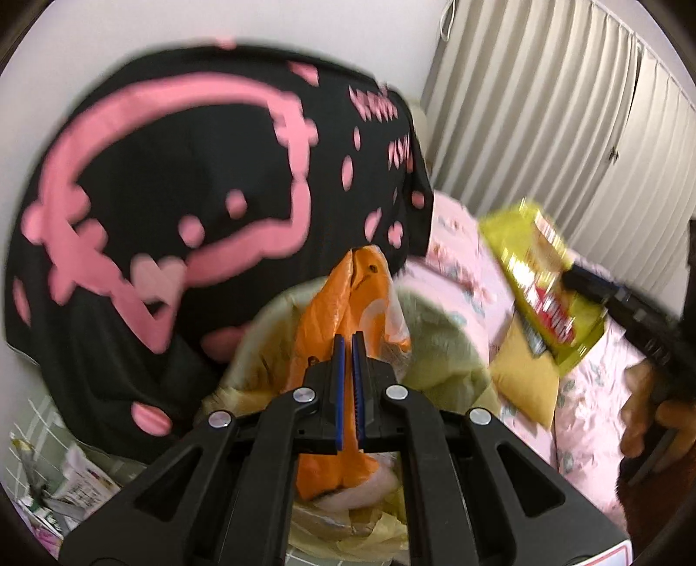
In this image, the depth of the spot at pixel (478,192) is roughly 167.7cm.
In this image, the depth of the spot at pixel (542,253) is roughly 15.2cm.
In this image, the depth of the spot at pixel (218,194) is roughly 19.4cm.
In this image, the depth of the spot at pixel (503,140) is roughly 137.1cm.
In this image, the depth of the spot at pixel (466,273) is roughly 89.5cm.
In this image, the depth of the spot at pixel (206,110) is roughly 17.5cm.
